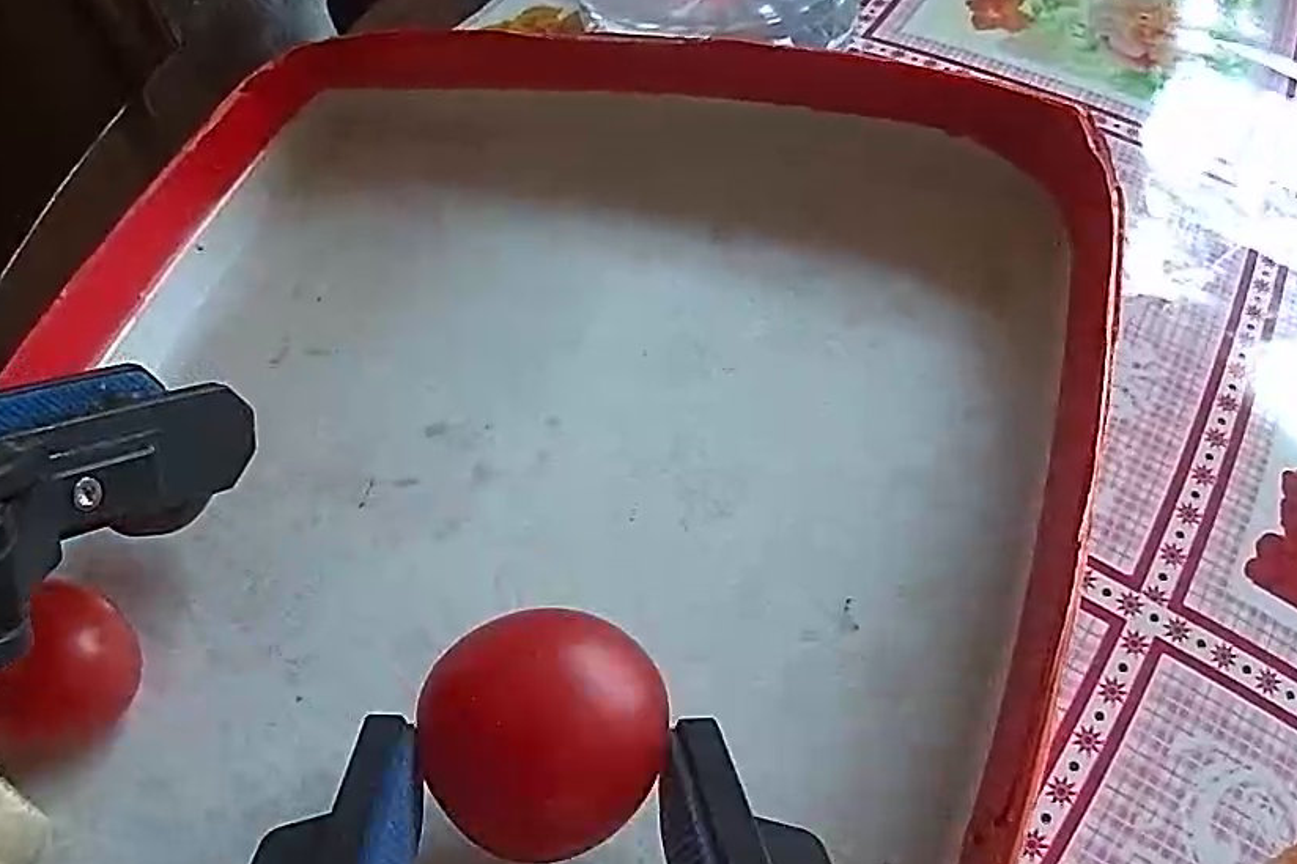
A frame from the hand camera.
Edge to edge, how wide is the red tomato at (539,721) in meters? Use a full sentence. The real width of the red tomato at (539,721) is roughly 0.032 m.
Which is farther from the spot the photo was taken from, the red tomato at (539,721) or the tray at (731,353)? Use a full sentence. Of the red tomato at (539,721) and the tray at (731,353), the one with the larger depth is the tray.
